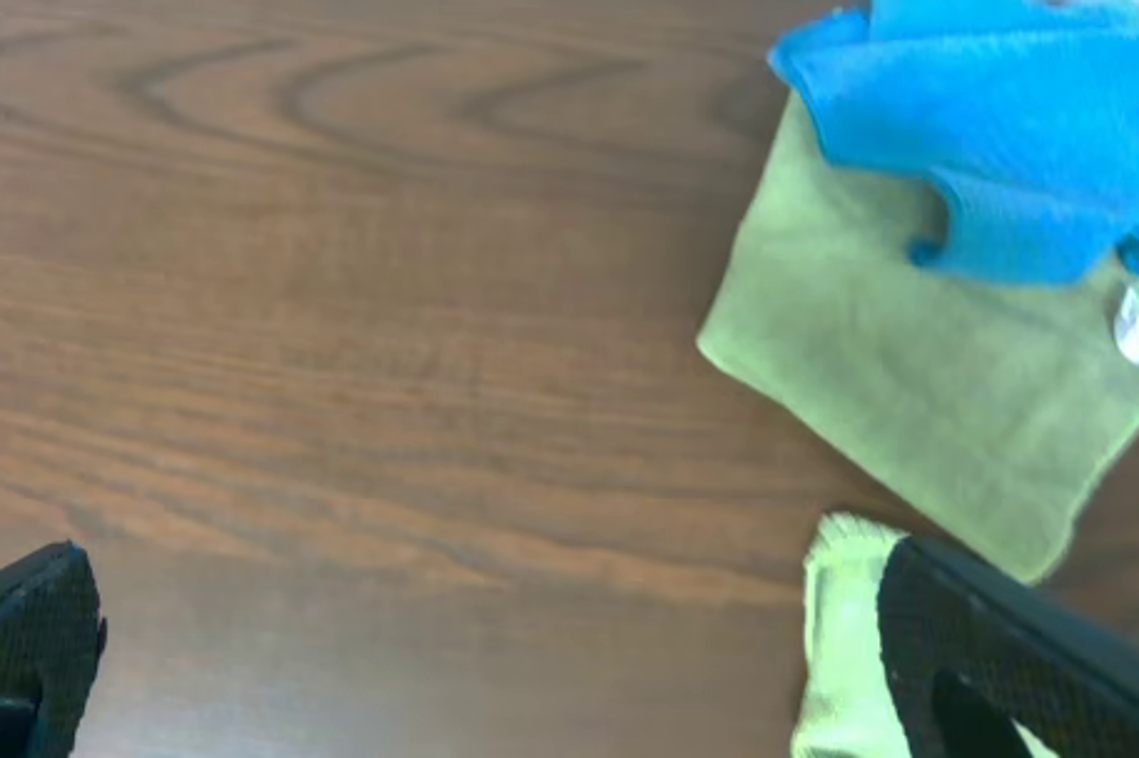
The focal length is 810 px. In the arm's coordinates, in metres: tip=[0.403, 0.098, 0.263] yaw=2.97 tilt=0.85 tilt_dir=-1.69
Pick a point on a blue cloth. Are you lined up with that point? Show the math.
Blue cloth: pixel (1013, 98)
Spot straight below the gripper: (510, 651)
Error right in the image ≈ 0.244 m
Error up in the image ≈ 0.244 m
Image right, in the arm's axes = (cos(yaw), sin(yaw)) = (cos(2.97), sin(2.97)) = (-0.985, 0.171)
Image up, in the arm's axes = (-sin(yaw), cos(yaw)) = (-0.171, -0.985)
Move = error right × image right + error up × image up = 0.244 × (-0.985, 0.171) + 0.244 × (-0.171, -0.985) = (-0.282, -0.199) m
Goal = tip + move = (0.403, 0.098) + (-0.282, -0.199) = (0.121, -0.101) m
Length of the move = √((-0.282)² + (-0.199)²) = 0.345 m
Lined up (within 0.02 m)? 0.345 ≥ 0.02, so no
